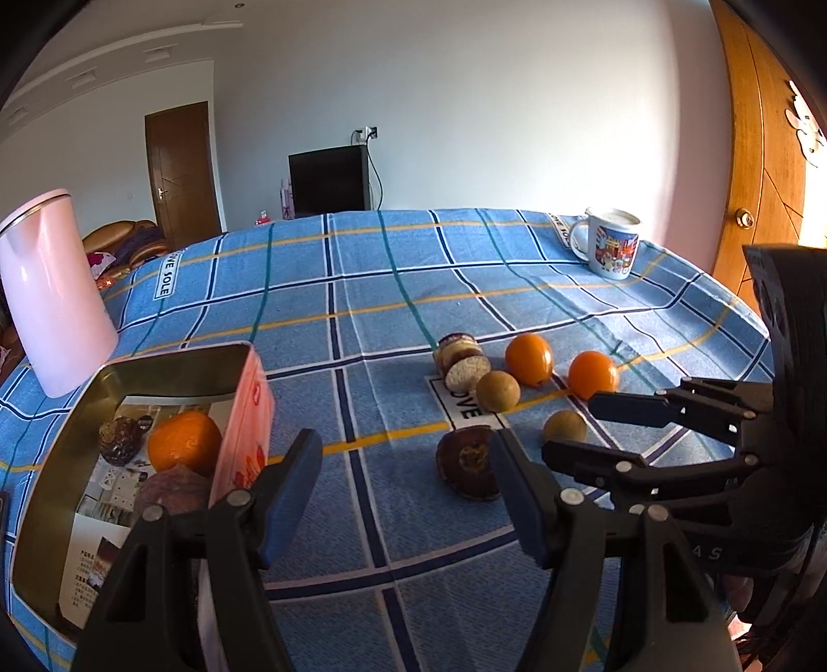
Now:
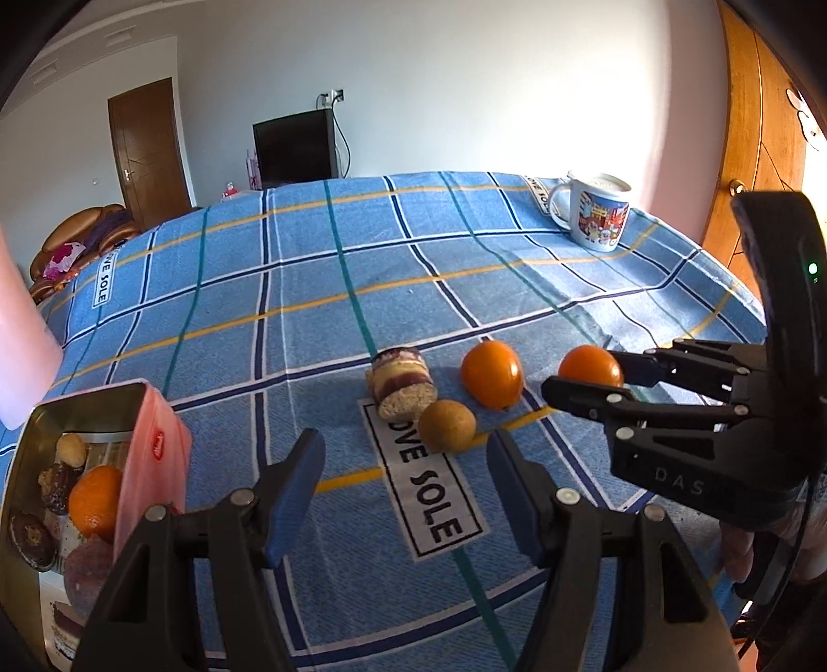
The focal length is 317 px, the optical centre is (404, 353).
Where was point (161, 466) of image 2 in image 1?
[257, 412]
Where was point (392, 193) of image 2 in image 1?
[436, 224]
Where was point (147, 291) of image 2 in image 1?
[214, 289]
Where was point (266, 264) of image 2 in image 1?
[330, 276]
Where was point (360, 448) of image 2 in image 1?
[430, 409]
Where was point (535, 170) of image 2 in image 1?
[557, 209]
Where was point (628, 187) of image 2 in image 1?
[638, 221]
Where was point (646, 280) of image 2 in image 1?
[654, 301]
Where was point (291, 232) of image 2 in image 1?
[351, 252]
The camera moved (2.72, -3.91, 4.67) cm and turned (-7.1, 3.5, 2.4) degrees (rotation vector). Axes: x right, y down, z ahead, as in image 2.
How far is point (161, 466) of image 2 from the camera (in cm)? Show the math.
Match in image 1: (257, 412)
Lens distortion: too large to triangulate
Estimated depth ≈ 11.4 cm
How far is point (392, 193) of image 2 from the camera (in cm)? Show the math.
Match in image 1: (436, 224)
Lens distortion: too large to triangulate
Estimated depth ≈ 34.8 cm
